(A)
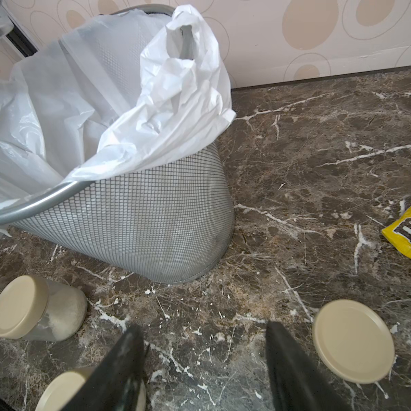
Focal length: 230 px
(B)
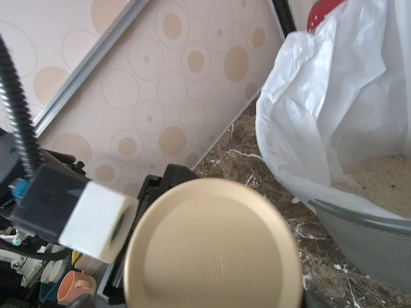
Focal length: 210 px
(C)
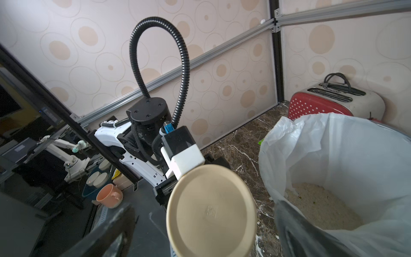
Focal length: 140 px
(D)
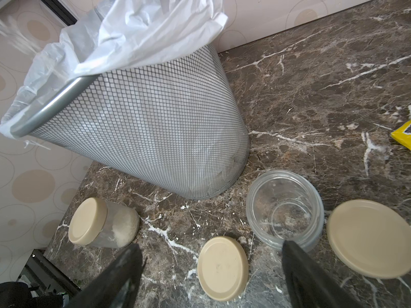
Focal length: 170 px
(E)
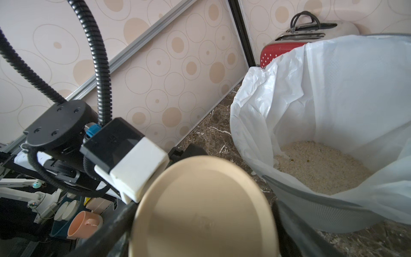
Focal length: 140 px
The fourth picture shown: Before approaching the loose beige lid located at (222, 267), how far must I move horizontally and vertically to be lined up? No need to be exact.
Right 2 cm / down 18 cm
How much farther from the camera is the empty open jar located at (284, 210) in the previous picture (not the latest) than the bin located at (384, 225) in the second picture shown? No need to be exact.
15 cm
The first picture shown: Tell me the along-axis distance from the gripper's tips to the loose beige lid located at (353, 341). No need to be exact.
Around 11 cm
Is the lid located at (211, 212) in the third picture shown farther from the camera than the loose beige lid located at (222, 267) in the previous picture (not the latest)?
No
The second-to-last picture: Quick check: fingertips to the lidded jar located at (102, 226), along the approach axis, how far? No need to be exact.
Around 17 cm
